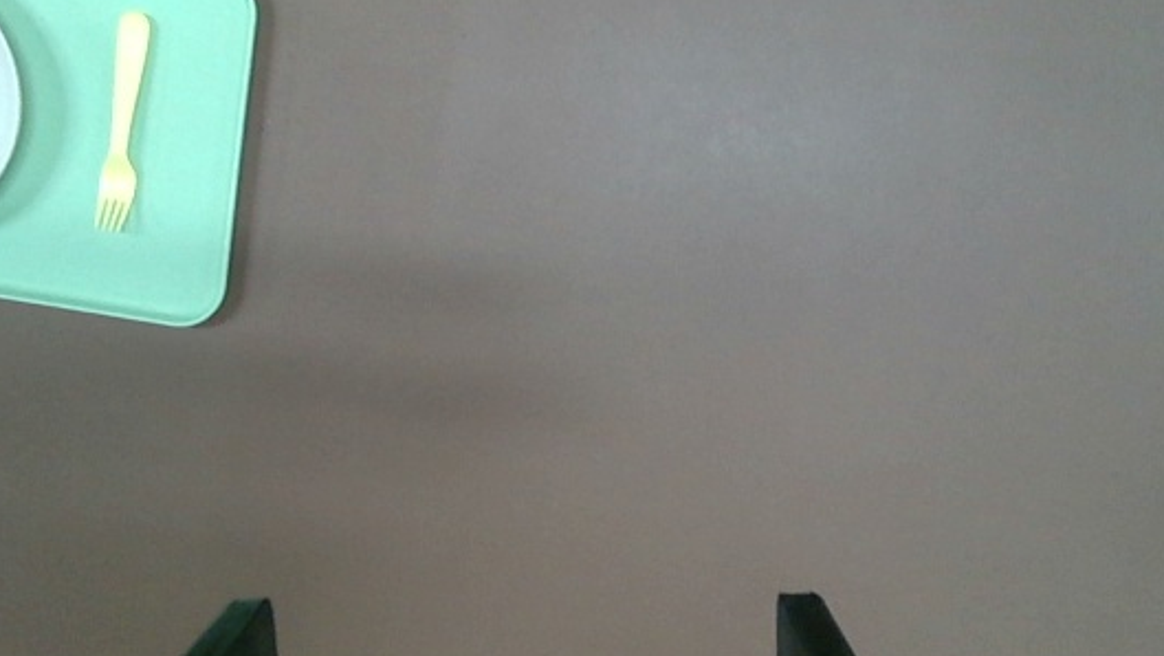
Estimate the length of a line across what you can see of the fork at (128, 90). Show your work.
Actual span ≈ 16.2 cm
Opposite edges: (112, 232), (138, 11)
Apparent span = √((138 − 112)² + (232 − 11)²) = 223 px
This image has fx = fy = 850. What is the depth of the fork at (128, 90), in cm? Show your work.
Distance from the camera = focal length × actual span ÷ apparent span = 850 × 16.2 ÷ 223 = 61.7 cm
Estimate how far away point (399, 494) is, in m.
0.665
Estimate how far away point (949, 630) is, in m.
0.685
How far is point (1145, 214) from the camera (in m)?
0.640
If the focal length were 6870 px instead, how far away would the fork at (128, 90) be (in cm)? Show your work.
Distance from the camera = focal length × actual span ÷ apparent span = 6870 × 16.2 ÷ 223 = 499.1 cm
